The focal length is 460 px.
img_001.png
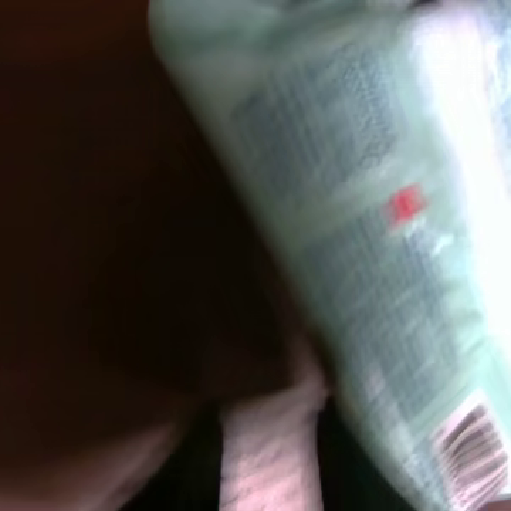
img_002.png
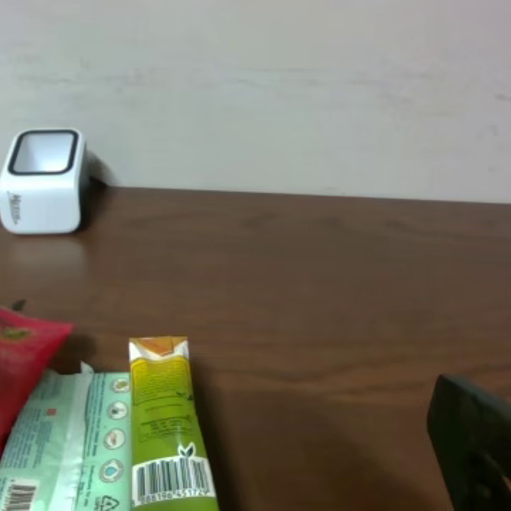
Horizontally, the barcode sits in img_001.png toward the right.
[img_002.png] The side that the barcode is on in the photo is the left.
